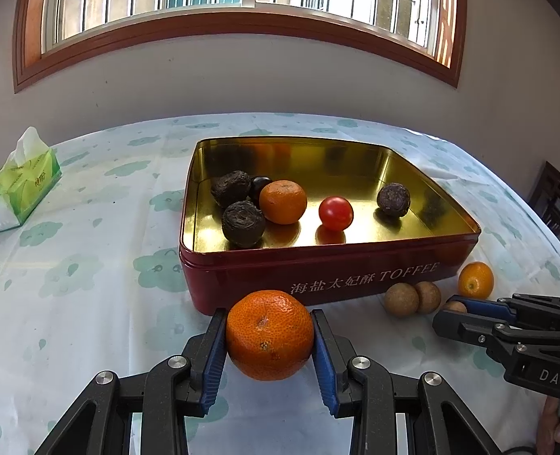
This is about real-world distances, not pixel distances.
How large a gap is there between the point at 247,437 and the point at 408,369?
0.334 feet

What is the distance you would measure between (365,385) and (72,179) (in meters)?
0.418

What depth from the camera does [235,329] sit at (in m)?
0.096

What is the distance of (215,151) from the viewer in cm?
25.2

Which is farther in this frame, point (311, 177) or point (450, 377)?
point (311, 177)

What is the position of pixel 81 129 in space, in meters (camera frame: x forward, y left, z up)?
(0.522, 0.580, 0.311)

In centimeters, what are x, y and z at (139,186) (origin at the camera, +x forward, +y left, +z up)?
(25.5, 16.3, 5.1)

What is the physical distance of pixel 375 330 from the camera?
0.141 m

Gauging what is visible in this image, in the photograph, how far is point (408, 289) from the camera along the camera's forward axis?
0.475ft

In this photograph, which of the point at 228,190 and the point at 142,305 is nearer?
the point at 142,305

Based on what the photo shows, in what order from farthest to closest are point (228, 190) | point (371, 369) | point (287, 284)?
point (228, 190) > point (287, 284) > point (371, 369)

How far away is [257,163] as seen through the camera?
0.274m

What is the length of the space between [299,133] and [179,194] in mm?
289

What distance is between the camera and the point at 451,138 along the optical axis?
32.16 inches

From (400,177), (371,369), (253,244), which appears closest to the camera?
(371,369)

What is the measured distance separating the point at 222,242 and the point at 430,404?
0.572ft

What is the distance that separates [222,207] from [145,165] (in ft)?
0.555

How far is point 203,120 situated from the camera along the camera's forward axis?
0.486 m

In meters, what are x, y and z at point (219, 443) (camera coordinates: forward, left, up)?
(0.082, 0.028, -0.101)

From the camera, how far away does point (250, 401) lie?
0.102 m

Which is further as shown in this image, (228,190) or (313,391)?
(228,190)

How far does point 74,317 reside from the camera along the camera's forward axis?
0.389 ft

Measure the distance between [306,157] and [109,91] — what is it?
621 mm
